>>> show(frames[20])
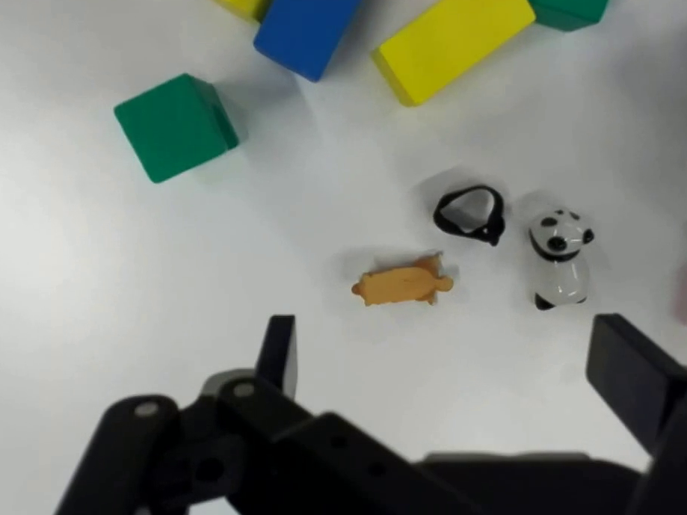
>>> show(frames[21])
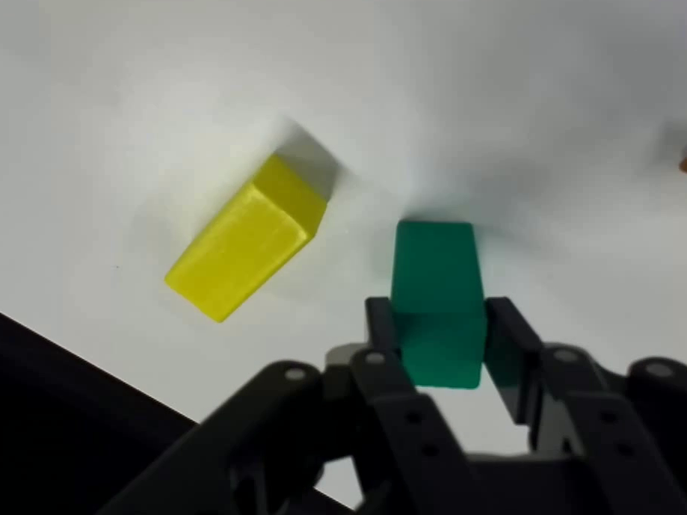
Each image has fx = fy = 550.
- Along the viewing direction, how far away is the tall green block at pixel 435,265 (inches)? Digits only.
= 7.3
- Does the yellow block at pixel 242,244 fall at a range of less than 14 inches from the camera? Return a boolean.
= true
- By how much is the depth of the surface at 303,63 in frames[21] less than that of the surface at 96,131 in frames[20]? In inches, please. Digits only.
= 2.3
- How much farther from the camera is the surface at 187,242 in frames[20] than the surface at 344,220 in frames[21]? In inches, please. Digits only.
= 1.8
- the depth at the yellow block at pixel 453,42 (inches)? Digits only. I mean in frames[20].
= 8.7
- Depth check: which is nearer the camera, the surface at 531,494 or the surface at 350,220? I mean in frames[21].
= surface at 531,494
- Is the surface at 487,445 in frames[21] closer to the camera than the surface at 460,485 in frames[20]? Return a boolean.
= false
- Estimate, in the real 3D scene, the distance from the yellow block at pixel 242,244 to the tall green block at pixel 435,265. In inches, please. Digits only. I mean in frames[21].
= 2.7
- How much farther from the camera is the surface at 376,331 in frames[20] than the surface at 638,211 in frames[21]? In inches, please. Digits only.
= 3.4
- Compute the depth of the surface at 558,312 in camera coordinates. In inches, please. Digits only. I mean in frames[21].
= 9.0
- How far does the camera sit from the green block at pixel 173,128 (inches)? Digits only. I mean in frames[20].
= 7.6
